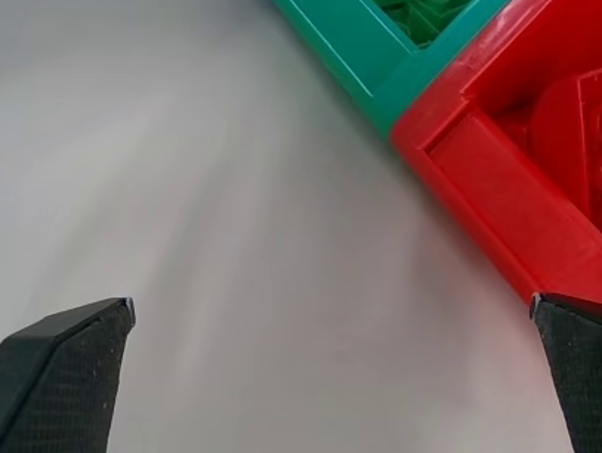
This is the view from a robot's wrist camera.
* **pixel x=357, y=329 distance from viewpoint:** 0.183 m
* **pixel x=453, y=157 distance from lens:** 0.188 m
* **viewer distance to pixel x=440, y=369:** 0.177 m
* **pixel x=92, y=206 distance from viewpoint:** 0.202 m
